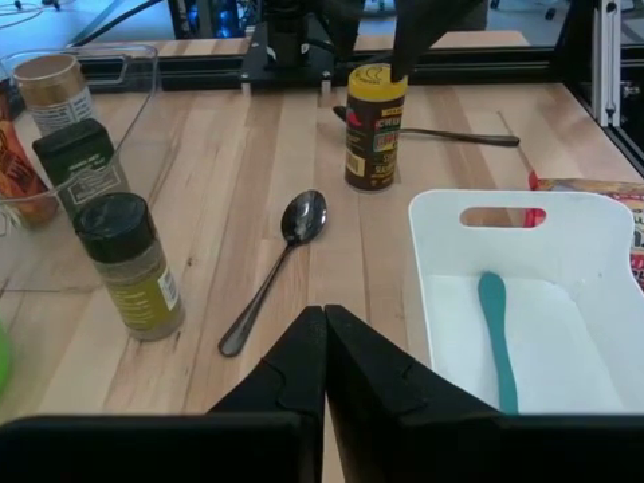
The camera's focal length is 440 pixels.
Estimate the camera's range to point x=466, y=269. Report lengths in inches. 13.6 in
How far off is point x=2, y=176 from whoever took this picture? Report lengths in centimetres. 34.5 cm
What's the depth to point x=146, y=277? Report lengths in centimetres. 27.0 cm
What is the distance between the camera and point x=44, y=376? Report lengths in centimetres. 28.7 cm
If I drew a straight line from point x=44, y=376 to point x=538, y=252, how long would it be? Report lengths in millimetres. 366 mm
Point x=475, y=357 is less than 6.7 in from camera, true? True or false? false
